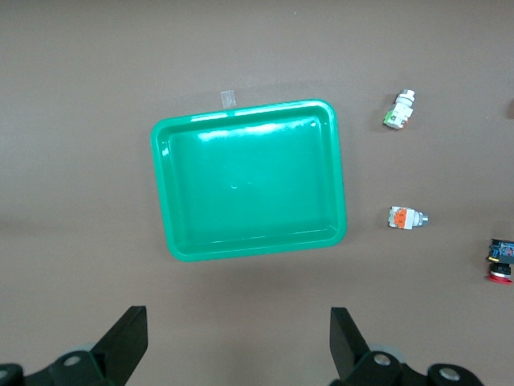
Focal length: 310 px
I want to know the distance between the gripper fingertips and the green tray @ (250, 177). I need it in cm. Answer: I estimate 43.4 centimetres.
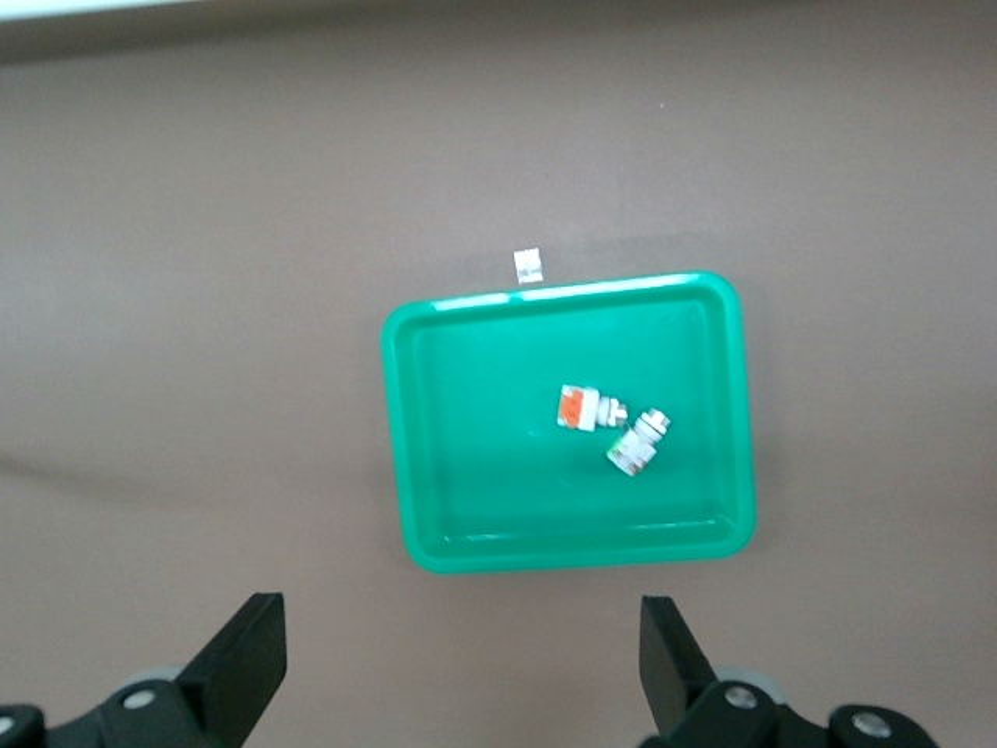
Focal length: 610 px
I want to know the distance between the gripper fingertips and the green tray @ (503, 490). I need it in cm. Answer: I estimate 44.3 centimetres.
